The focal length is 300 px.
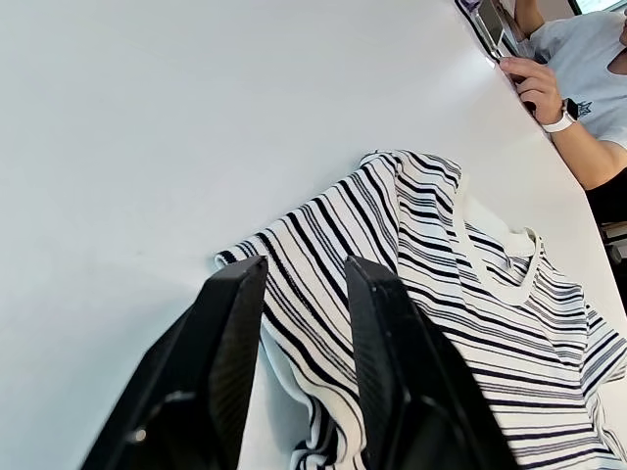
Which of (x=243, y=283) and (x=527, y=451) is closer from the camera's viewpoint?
(x=243, y=283)

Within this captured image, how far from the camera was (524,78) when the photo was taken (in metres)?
0.54

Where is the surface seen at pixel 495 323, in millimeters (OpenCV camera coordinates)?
(131, 53, 217)

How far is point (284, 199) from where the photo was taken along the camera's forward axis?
140 mm

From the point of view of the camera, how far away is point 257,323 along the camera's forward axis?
9.2 cm

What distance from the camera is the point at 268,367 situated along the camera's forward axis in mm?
111

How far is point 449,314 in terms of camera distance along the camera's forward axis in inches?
7.25

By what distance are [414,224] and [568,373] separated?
0.22 m

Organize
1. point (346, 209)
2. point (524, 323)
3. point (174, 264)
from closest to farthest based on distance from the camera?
point (174, 264)
point (346, 209)
point (524, 323)

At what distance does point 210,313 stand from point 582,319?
377mm

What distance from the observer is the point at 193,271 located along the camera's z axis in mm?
109

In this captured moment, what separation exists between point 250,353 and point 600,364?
1.248ft

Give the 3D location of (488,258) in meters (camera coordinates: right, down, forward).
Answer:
(0.140, 0.007, 0.241)

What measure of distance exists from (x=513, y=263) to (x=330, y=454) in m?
0.24

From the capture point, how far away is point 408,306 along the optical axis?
0.220ft

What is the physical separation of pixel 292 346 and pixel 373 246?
71 millimetres

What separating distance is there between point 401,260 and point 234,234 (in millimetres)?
100

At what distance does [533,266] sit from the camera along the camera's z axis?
0.29 meters

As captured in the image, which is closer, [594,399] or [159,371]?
[159,371]

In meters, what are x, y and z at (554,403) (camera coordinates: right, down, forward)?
(0.192, 0.123, 0.236)

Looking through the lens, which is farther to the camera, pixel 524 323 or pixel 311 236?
pixel 524 323

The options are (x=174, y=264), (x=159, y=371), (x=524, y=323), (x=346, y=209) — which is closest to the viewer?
(x=159, y=371)

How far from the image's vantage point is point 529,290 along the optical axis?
0.886ft
